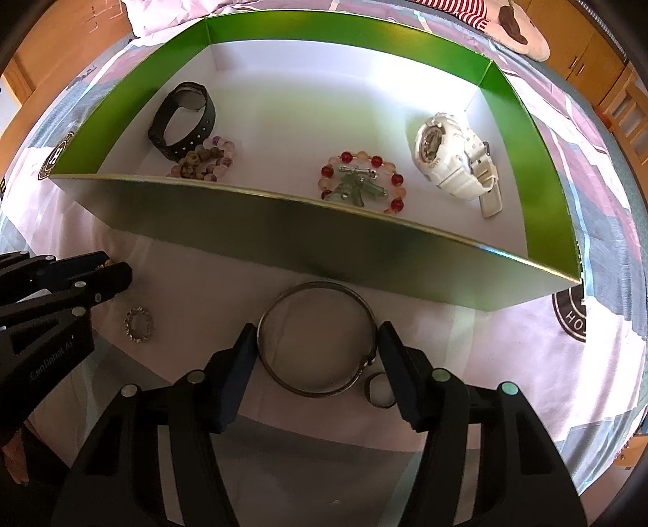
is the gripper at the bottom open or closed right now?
The gripper is open.
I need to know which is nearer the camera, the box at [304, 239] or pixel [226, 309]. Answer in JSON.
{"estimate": "box at [304, 239]"}
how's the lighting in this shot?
bright and fairly even
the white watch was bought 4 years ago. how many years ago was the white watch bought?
The white watch was bought 4 years ago.
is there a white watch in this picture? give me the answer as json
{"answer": "yes"}
